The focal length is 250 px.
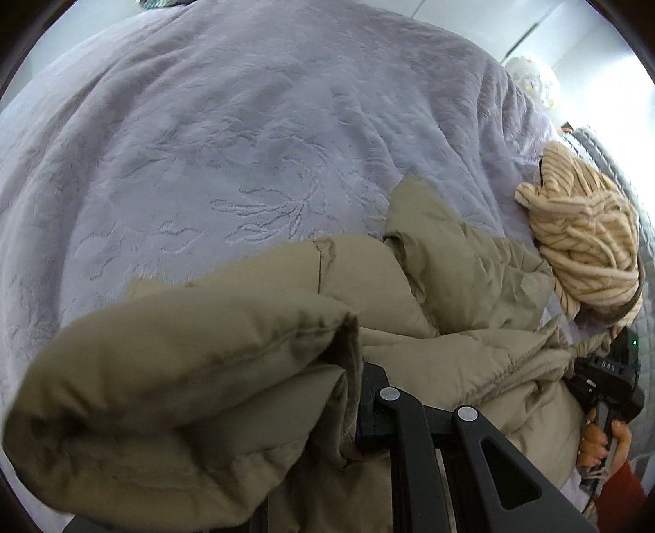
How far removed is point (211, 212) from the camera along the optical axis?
6.55 inches

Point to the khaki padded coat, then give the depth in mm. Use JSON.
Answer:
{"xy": [445, 287], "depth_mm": 167}

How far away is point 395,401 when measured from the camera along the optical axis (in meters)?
0.077

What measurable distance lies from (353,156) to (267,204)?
119mm

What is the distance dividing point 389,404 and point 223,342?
0.056 meters

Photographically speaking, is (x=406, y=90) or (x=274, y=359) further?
(x=406, y=90)

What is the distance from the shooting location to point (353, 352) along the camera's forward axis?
0.280 ft

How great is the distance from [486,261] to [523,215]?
0.319m

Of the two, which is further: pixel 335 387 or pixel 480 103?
pixel 480 103

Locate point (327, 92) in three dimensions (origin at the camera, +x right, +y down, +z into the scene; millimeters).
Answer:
(-3, -257, 278)

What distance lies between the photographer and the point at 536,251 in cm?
36.3

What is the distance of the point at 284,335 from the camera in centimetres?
7.8

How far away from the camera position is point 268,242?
0.584ft

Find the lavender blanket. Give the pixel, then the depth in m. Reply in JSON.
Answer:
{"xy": [228, 135], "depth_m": 0.193}

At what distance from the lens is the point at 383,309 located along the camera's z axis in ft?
0.512

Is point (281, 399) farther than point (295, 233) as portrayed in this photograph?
No

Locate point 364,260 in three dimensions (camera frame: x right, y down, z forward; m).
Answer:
(0.023, -0.013, 0.162)

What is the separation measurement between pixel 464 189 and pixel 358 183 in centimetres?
17.6

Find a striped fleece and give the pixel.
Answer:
[585, 242]

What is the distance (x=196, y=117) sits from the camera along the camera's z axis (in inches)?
7.34
